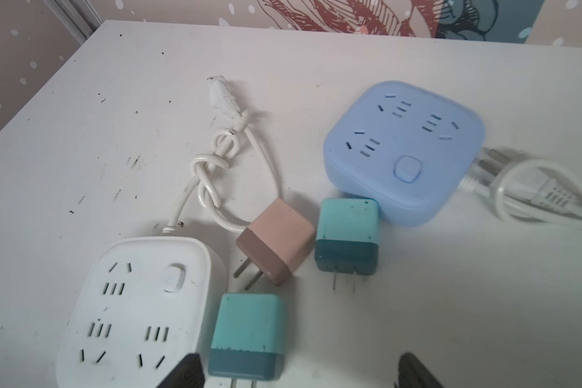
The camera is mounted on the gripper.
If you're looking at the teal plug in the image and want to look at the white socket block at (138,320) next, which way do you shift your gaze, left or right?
Left.
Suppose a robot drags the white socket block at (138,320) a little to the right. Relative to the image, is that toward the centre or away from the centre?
Toward the centre.
